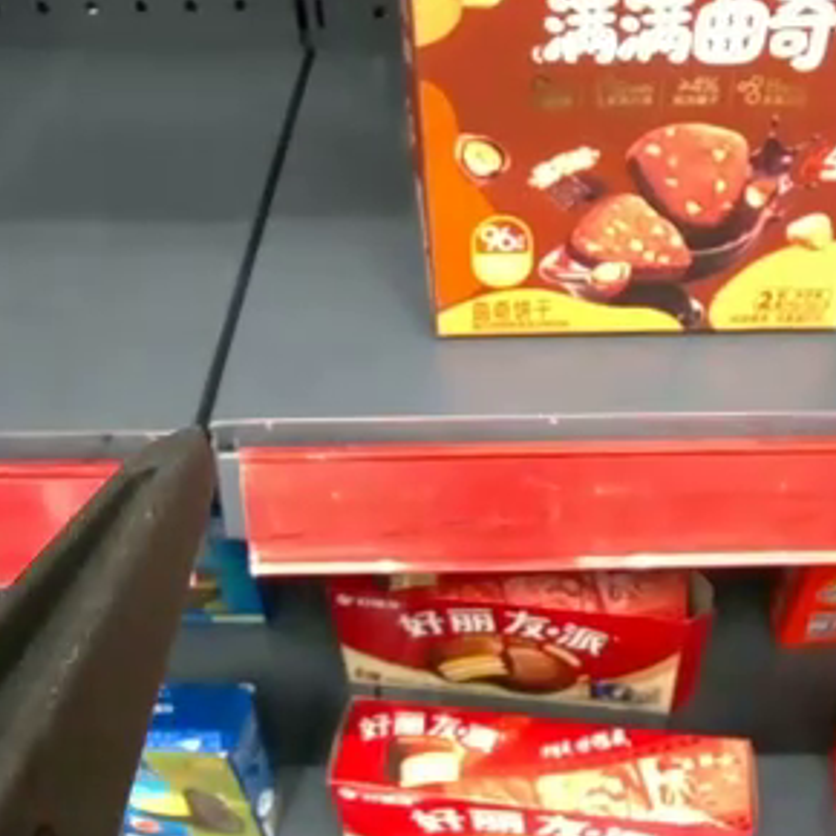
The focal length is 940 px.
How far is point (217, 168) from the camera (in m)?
0.399
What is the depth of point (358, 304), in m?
0.330
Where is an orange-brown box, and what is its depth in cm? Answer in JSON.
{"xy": [494, 797], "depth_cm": 51.8}
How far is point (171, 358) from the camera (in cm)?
31.2
